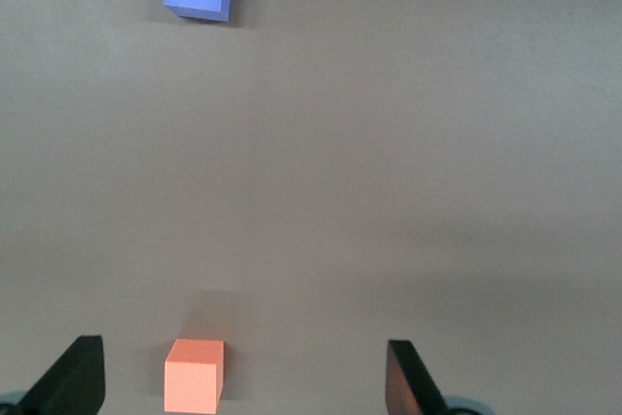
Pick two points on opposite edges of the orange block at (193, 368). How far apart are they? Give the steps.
Real size ≈ 8.2 cm
Opposite edges: (192, 412), (195, 339)
Size in the image = sqrt((195 - 192)^2 + (412 - 339)^2) = 73 px
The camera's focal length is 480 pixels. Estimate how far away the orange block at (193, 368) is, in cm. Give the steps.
Depth = focal length * real size / size in the image = 480 * 8.2 / 73 = 53.9 cm
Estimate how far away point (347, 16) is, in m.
0.550
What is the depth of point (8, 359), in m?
0.613
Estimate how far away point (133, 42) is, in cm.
55.7
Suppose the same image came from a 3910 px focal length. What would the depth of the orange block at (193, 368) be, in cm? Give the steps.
Depth = focal length * real size / size in the image = 3910 * 8.2 / 73 = 439.2 cm
